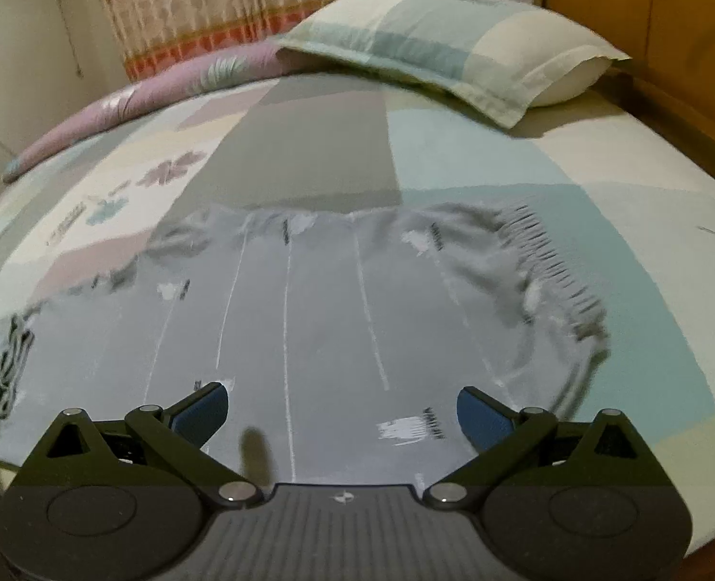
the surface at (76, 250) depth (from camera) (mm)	318
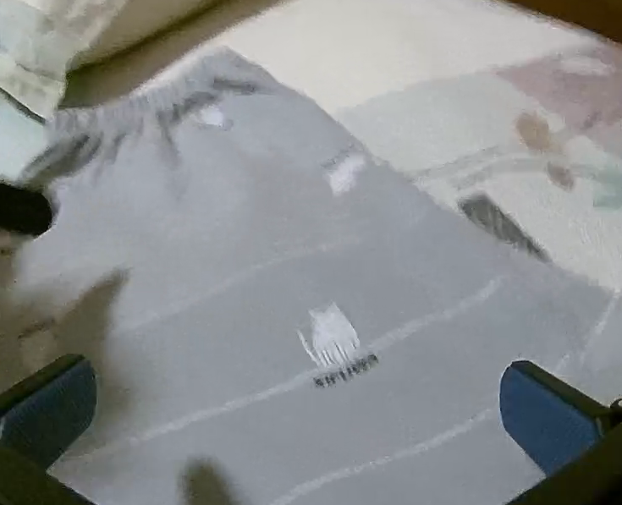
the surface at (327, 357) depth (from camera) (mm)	190
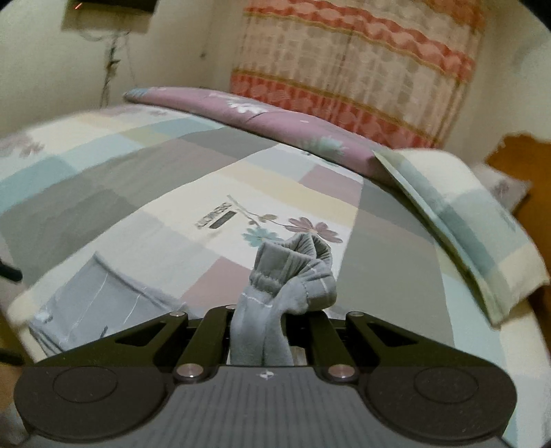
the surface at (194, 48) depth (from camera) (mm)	1954
